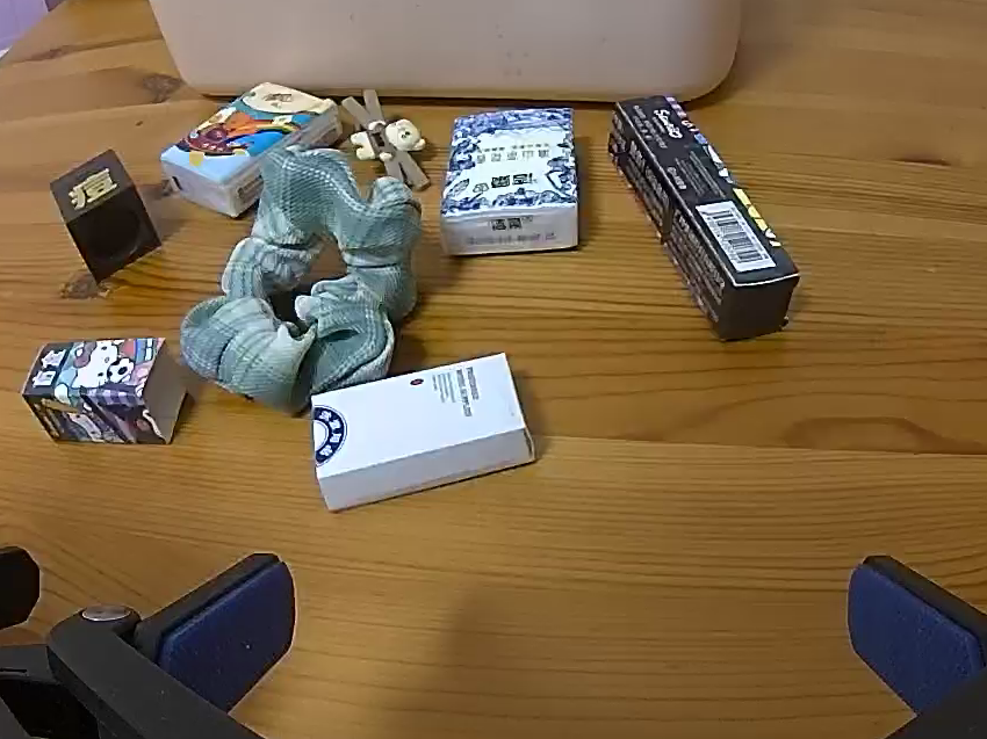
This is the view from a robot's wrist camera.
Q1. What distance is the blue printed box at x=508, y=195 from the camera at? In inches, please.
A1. approximately 11.4 in

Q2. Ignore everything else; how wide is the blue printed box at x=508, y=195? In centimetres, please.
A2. approximately 4.6 cm

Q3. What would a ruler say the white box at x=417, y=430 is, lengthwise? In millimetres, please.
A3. approximately 59 mm

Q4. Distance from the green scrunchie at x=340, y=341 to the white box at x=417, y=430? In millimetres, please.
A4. approximately 42 mm

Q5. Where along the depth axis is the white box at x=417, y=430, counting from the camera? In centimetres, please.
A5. approximately 23.4 cm

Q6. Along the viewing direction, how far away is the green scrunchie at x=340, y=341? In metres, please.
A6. approximately 0.253 m

